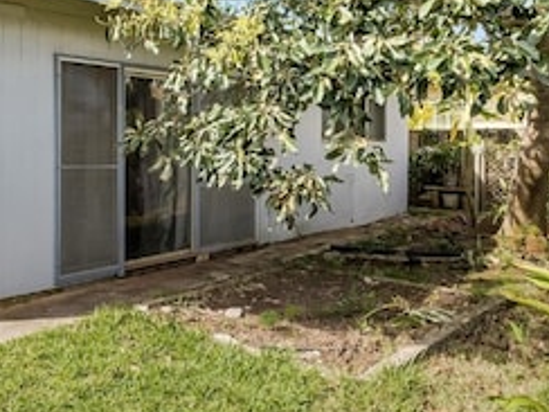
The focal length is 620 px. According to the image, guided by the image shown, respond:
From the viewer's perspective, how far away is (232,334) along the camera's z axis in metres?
4.73

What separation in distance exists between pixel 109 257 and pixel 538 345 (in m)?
3.56

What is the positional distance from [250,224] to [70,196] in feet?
9.90

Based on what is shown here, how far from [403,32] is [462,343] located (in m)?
2.20

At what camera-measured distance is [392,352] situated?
4.48m

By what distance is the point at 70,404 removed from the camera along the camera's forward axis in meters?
3.28

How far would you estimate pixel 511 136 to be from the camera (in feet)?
40.9

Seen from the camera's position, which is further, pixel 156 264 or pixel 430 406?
pixel 156 264

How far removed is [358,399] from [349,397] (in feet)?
0.16

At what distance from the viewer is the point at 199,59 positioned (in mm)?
4303

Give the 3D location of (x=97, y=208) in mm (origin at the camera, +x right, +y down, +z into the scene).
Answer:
(-1733, 27, 5892)

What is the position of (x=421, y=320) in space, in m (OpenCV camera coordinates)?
(1.01, 0.83, 5.16)

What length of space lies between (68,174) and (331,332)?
104 inches

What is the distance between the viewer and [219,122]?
4.39 metres

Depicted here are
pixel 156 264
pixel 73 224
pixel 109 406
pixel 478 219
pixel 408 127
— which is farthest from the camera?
pixel 408 127

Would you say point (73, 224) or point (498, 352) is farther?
point (73, 224)

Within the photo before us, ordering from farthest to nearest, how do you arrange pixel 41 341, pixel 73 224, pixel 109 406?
pixel 73 224, pixel 41 341, pixel 109 406

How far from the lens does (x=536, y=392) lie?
13.2ft

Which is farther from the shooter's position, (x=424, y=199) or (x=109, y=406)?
(x=424, y=199)

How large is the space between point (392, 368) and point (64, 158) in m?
3.21

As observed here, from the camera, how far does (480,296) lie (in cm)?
592

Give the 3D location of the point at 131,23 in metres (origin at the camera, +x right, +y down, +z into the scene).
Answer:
(-1.10, -1.41, 4.63)

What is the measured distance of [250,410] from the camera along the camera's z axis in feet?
11.3
